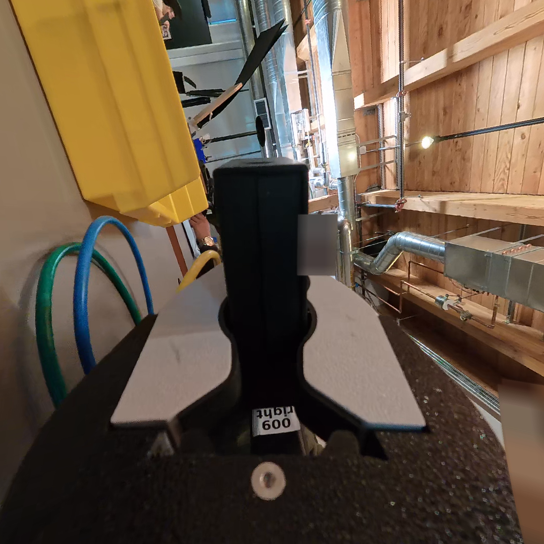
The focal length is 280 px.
So how far is pixel (459, 122) from pixel (362, 441) (meters)? A rough figure will do.
Answer: 3.7 m.
Give the depth of pixel (479, 201) relative to the camera. [meters] A rough figure will do.
Answer: 2.6 m.
does the camera sit more than 4.7 m from pixel (459, 122)
True or false?
Answer: False.
How long would a straight line from pixel (479, 201) to pixel (181, 394) be (meters)? A rough figure will do.
Answer: 3.2 m.
